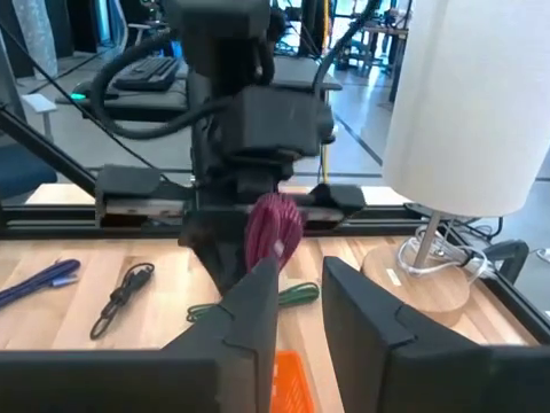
So is the white lamp shade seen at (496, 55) left of the fingers, or right of them? right
wrist view, fingers at the orange basket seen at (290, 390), up or down? down
Need depth of the orange basket from the camera. Report lengths in centimetres. Just the number. 33.8
From the fingertips, how far forward (along the gripper axis) is the white lamp shade in centimetres? Just the number. 23.8
